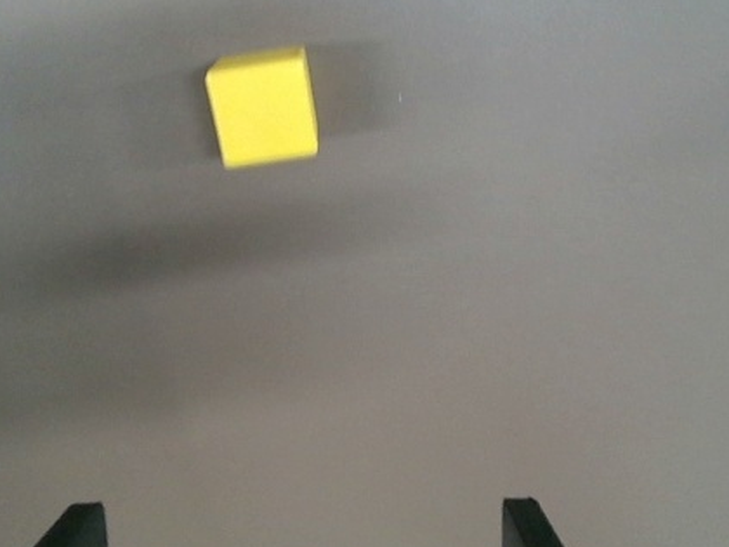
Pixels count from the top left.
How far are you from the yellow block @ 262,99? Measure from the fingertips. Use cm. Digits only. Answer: 24.0
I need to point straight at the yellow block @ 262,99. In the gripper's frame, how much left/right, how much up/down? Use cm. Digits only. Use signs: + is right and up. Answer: [-3.3, 12.4]
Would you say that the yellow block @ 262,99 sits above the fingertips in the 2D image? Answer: yes
